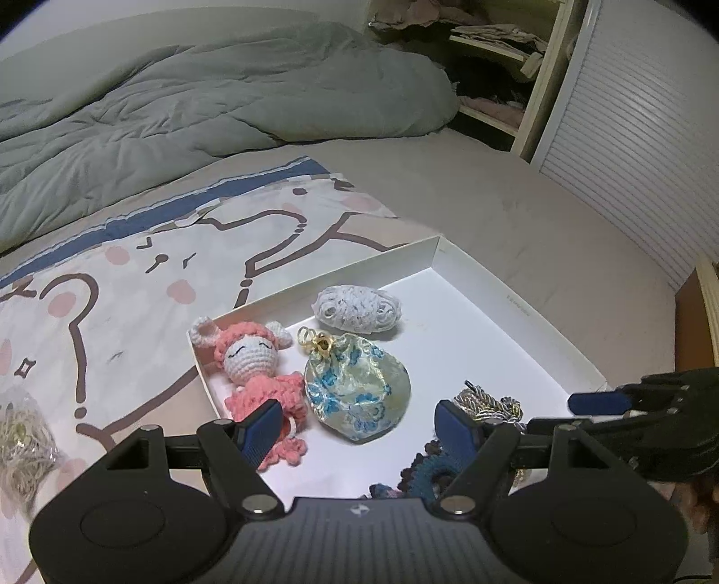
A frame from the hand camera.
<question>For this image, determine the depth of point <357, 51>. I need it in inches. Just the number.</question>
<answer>33.2</answer>
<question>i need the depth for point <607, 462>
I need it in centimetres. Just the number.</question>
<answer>6.4</answer>
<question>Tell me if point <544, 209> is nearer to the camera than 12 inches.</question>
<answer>no</answer>
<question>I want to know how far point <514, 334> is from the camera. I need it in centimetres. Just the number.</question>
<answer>36.5</answer>
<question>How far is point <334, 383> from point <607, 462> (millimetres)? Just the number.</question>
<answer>230</answer>
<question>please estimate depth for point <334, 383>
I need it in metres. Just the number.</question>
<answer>0.277</answer>
